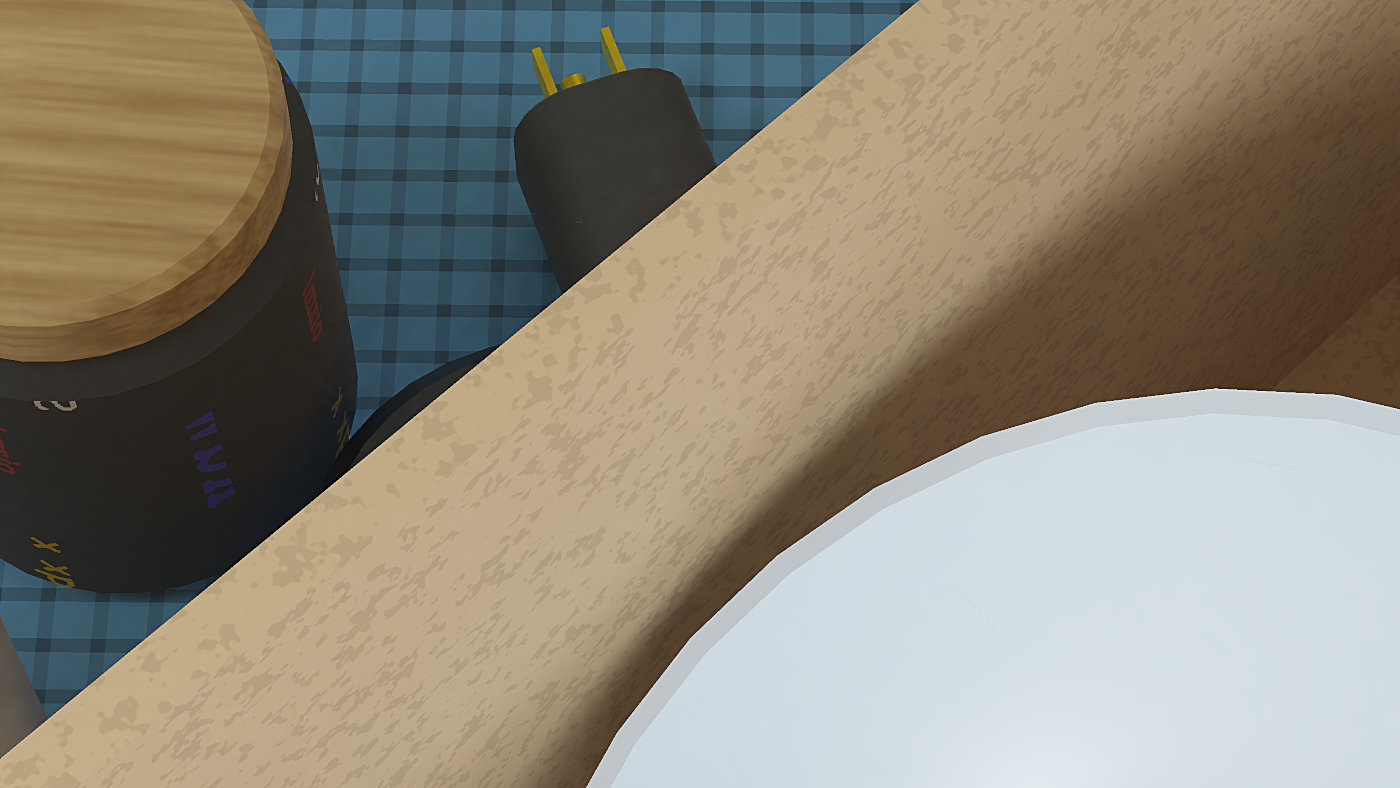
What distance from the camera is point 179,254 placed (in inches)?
19.12

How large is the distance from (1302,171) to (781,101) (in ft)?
0.456

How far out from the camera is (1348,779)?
15.95 inches

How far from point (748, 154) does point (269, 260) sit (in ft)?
0.555

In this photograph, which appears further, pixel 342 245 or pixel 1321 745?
pixel 342 245

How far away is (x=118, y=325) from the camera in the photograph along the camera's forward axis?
1.598 ft

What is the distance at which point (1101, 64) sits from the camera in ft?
1.297

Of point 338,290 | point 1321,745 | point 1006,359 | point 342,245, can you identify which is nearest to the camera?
point 1321,745

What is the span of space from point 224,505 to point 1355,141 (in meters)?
0.188

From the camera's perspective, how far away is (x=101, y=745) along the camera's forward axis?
1.054ft

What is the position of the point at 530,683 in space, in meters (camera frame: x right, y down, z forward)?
(-0.020, 0.034, 0.397)

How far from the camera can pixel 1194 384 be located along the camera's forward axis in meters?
0.538

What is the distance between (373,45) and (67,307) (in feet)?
0.485

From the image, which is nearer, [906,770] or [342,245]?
[906,770]

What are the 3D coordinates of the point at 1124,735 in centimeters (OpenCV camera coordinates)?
(5.2, 4.2, 41.4)

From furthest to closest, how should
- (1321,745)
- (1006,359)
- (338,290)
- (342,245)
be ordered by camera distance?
(342,245) → (338,290) → (1006,359) → (1321,745)

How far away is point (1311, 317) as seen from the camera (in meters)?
0.567

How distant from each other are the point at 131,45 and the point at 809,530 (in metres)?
0.137

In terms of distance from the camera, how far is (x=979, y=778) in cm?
41.7

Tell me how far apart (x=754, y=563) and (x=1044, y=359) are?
59 millimetres

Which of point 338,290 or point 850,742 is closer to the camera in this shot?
point 850,742

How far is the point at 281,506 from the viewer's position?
0.558 metres

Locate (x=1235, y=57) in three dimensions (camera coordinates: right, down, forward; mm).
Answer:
(69, -43, 433)
